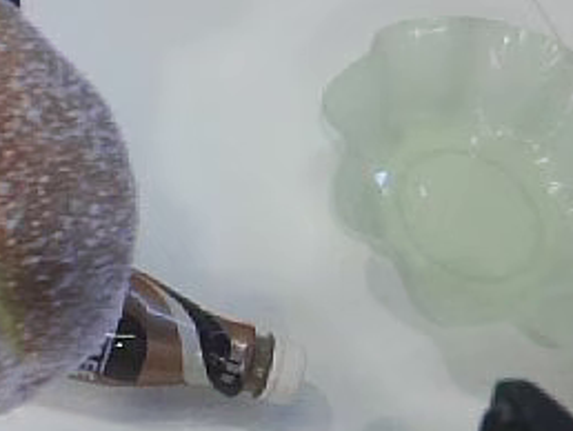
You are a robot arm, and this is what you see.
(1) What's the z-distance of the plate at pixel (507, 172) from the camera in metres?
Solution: 0.692
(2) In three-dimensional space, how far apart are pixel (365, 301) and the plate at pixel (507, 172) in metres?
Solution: 0.142
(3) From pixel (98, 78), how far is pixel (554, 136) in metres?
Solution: 0.285
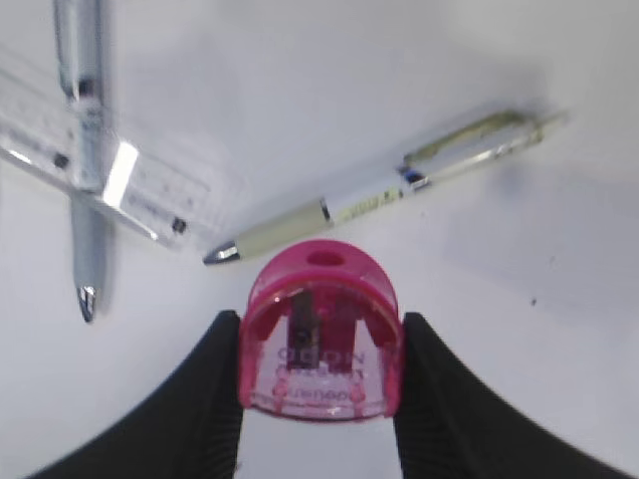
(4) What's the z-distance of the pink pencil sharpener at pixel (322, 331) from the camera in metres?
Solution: 0.103
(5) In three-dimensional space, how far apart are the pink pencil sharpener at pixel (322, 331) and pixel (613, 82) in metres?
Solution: 0.151
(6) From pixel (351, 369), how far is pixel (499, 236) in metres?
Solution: 0.120
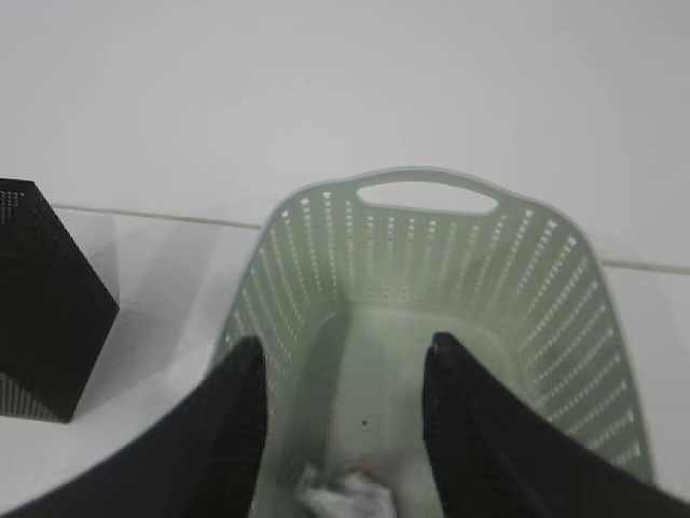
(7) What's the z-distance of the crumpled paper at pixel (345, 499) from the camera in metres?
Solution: 0.249
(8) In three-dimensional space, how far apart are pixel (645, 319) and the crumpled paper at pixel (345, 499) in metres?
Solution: 0.195
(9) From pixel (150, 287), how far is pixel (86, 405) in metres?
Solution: 0.075
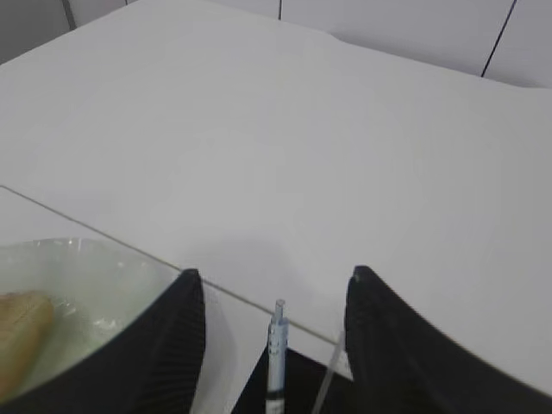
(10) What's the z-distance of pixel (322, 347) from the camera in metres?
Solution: 0.371
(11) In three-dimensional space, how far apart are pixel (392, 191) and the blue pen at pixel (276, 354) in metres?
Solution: 0.317
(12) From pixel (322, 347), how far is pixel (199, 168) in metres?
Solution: 0.267
